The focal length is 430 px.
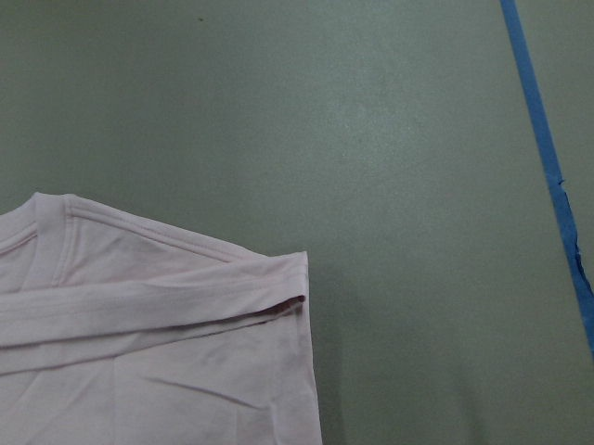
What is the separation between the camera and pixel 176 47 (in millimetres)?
299

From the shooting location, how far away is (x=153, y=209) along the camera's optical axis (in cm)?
26.6

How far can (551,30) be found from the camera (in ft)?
0.962

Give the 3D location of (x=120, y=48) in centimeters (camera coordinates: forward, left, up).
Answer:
(30.1, 12.5, 12.1)

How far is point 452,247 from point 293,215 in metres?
0.096

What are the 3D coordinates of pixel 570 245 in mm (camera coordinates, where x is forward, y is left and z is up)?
(251, -159, -14)

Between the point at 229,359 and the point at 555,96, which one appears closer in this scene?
the point at 229,359

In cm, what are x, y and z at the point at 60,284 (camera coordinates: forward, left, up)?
(25.5, 14.1, -3.8)

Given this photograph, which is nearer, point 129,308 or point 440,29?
point 129,308

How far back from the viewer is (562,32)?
0.959ft

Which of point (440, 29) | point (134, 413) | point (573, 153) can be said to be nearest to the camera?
point (134, 413)

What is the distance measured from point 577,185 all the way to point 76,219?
30.9 cm

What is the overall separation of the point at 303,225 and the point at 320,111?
78 mm

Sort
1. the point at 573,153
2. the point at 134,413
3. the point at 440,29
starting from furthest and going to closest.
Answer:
the point at 440,29
the point at 573,153
the point at 134,413

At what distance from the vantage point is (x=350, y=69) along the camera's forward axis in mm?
290

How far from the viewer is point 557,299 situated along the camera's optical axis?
0.242 meters

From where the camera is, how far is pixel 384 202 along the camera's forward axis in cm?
26.2

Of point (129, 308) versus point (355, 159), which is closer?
point (129, 308)

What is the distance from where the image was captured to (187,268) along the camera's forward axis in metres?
0.255

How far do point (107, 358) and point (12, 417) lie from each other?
0.190 feet

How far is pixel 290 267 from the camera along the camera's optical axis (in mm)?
252

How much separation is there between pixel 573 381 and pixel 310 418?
143 millimetres

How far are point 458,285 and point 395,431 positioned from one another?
0.087m
